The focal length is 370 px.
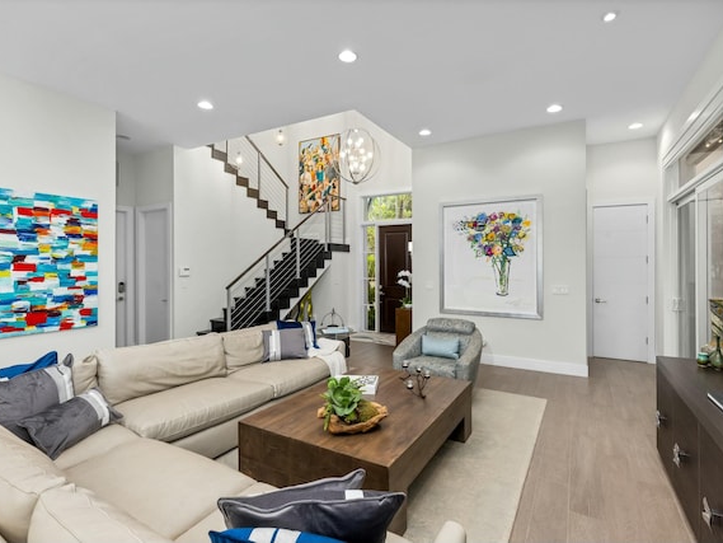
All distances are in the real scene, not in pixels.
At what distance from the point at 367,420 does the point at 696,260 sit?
357 cm

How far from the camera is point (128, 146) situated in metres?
5.42

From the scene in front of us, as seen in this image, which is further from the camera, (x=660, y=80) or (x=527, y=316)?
(x=527, y=316)

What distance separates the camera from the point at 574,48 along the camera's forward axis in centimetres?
294

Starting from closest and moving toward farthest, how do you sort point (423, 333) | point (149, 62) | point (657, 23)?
point (657, 23) → point (149, 62) → point (423, 333)

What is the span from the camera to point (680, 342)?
406 centimetres

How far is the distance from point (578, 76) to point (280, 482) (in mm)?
4063

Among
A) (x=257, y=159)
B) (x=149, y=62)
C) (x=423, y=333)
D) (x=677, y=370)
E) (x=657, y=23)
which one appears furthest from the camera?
(x=257, y=159)

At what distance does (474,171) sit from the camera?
199 inches

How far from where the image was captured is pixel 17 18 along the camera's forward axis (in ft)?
8.65

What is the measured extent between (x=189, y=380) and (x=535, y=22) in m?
3.69

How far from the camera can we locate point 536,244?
4.63 meters

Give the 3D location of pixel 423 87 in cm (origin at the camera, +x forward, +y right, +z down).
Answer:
(360, 61, -179)

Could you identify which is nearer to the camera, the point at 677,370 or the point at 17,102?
the point at 677,370

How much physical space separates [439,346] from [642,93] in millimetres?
3278

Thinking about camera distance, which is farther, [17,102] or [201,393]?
[17,102]

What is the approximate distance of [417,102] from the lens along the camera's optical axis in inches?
155

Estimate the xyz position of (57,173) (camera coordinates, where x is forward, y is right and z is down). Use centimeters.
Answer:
(375, -298, -96)

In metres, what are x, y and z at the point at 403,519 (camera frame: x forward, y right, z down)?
(1.77, 0.20, 1.18)

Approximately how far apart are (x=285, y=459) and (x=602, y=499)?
1.81 meters

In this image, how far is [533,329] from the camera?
184 inches

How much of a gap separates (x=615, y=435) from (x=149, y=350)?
3609mm

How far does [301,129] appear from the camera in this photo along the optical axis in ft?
26.0
